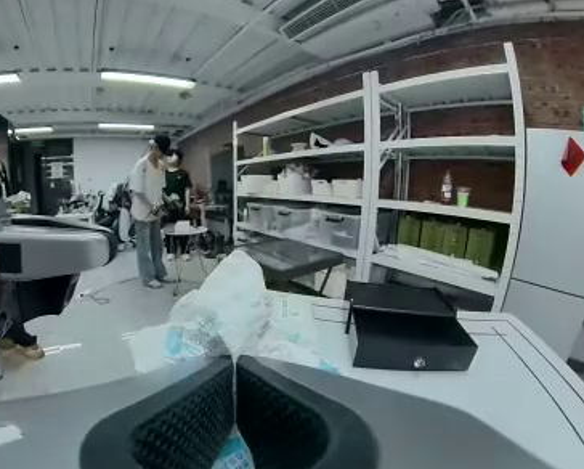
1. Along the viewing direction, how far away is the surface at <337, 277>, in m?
roughly 2.190 m
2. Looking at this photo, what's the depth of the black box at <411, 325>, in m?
roughly 0.582 m
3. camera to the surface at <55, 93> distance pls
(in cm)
roughly 255.7 cm
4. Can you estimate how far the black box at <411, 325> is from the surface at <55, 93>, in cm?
roughly 540.3 cm
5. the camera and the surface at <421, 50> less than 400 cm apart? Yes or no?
yes
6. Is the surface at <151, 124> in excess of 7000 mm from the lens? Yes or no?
no
